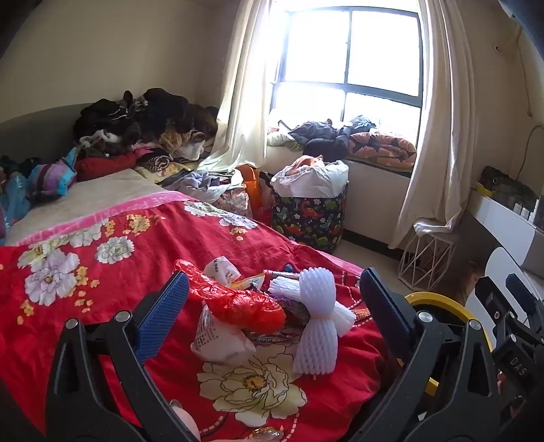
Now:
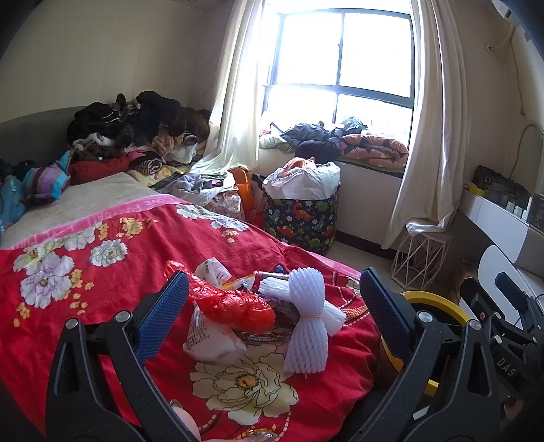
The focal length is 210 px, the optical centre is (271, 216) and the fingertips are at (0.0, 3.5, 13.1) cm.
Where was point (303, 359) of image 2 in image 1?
[312, 361]
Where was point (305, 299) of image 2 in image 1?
[315, 300]
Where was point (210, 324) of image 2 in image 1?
[219, 324]
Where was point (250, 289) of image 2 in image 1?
[259, 288]
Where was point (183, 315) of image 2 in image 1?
[191, 315]
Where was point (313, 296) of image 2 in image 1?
[324, 297]
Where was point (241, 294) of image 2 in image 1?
[251, 294]
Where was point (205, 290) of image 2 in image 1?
[215, 289]
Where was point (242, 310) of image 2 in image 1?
[252, 311]
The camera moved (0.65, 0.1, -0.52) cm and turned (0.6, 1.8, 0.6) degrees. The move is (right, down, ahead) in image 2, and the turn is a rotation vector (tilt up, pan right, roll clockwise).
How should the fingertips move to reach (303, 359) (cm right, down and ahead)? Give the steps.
Match in image 1: (312, 361)
Lens distortion: too large to triangulate
Depth ≈ 21.3 cm
Right of the camera ≈ 3.9 cm
Down from the camera ≈ 17.7 cm
Offset = (right, down, depth) − fingertips = (3.9, 17.7, 21.3) − (0.0, 3.5, 13.1) = (3.9, 14.2, 8.2) cm
Between the fingers? no
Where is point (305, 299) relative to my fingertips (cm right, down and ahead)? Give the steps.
Match in image 1: (315, 300)
Lens distortion: small
Corrected for the turn = (315, 300) rotated by (-0.6, -1.8, -0.6) degrees = (309, 302)
Parallax in x = 309 − 305 = 4 px, too small to triangulate
Depth ≈ 26.0 cm
Right of the camera ≈ 4.4 cm
Down from the camera ≈ 11.0 cm
Offset = (right, down, depth) − fingertips = (4.4, 11.0, 26.0) − (0.0, 3.5, 13.1) = (4.4, 7.5, 12.9) cm
Between the fingers? no
